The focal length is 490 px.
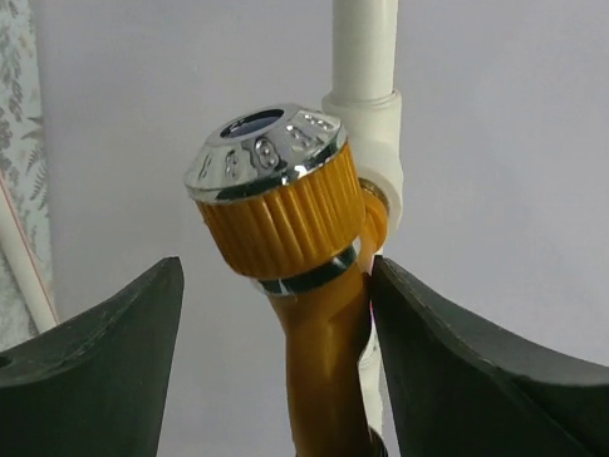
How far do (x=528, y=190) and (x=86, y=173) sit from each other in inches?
20.62

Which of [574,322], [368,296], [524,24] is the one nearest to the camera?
[368,296]

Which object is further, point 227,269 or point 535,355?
point 227,269

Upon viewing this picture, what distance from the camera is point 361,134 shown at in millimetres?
198

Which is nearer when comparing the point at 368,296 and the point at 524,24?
the point at 368,296

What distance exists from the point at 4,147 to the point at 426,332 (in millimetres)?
561

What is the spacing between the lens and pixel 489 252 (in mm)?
578

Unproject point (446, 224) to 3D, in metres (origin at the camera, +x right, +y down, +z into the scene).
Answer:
(0.163, -0.006, 0.575)

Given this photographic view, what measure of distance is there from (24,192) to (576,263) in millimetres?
640

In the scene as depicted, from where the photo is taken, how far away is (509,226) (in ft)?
1.867

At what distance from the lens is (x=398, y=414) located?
0.366 feet

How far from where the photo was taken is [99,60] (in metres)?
0.566

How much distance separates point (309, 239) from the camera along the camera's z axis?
0.382ft

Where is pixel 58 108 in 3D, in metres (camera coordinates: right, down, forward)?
(-0.302, -0.147, 0.582)

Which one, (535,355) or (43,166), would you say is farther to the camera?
(43,166)

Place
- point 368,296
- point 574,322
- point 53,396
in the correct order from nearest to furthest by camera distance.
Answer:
1. point 53,396
2. point 368,296
3. point 574,322

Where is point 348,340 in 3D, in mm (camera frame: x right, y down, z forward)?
(11, 29, 130)

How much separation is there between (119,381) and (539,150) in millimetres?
556

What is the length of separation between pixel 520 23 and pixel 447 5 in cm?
7.8

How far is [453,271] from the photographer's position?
1.927ft

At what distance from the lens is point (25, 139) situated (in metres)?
0.551

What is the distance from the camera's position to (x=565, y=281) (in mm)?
577

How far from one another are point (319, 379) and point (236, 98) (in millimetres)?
485
